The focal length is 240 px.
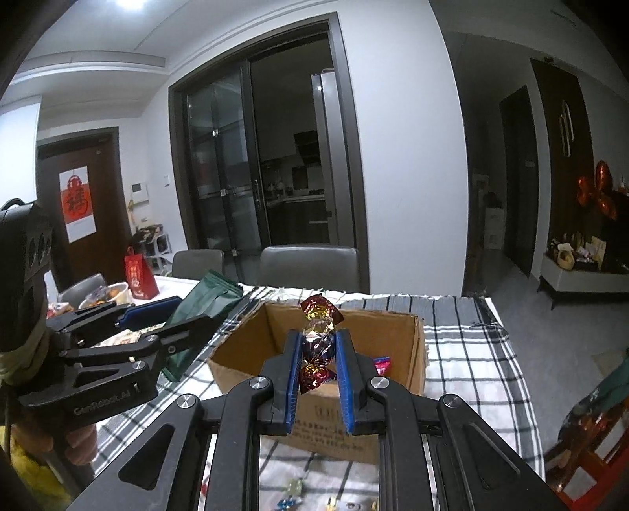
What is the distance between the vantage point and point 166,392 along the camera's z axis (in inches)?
14.33

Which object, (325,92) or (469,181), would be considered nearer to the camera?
(469,181)

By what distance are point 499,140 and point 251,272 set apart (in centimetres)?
347.8

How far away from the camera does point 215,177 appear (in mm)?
1718

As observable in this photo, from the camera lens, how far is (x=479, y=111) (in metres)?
2.215

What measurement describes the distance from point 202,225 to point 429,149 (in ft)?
6.076

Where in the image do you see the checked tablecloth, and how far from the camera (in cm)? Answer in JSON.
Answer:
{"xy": [471, 354], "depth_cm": 37.9}

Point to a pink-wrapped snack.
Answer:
(381,364)

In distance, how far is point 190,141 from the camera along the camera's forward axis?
1655 millimetres

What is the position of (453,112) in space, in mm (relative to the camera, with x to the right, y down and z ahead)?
(710, -832, 927)

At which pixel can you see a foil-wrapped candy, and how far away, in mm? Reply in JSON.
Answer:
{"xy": [317, 342], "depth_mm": 111}

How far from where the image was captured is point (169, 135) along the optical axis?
1.565m

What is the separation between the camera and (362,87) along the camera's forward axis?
40.69 inches

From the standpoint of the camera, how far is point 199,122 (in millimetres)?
1559

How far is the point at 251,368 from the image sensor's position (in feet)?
1.080

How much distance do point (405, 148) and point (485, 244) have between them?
2.494 metres

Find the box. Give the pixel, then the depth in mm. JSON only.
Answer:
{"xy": [409, 338], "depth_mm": 302}

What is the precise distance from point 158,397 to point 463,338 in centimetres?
62.8

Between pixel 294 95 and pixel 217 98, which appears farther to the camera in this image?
pixel 294 95

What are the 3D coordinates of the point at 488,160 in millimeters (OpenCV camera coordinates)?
(2349, -1510, 2471)

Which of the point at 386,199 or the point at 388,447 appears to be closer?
the point at 388,447
